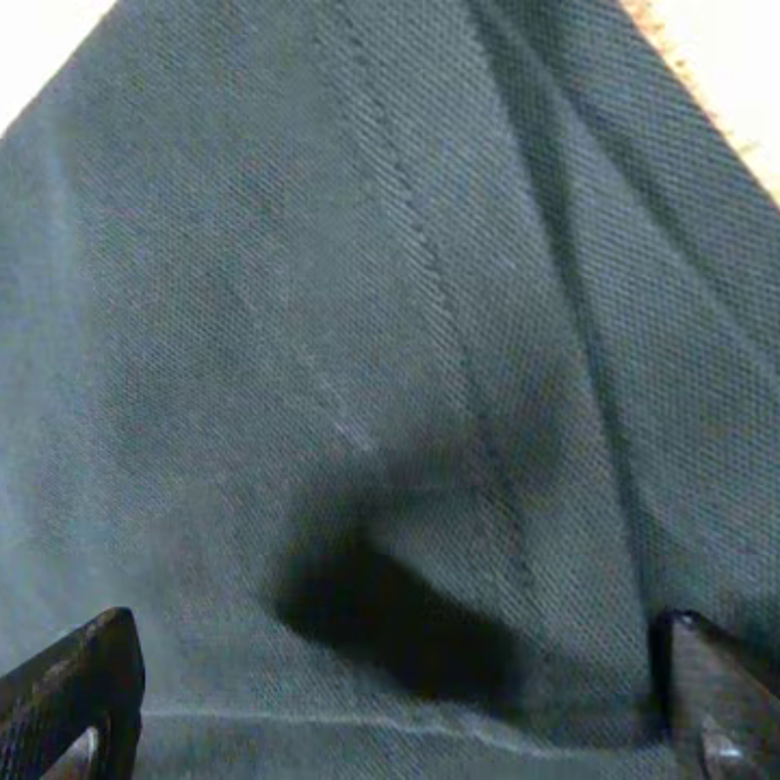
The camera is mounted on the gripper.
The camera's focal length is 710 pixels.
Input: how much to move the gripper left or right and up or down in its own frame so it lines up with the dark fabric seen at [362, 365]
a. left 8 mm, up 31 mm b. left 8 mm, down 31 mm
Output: a.
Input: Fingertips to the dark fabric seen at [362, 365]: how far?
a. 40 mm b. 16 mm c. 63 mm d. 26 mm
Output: a.
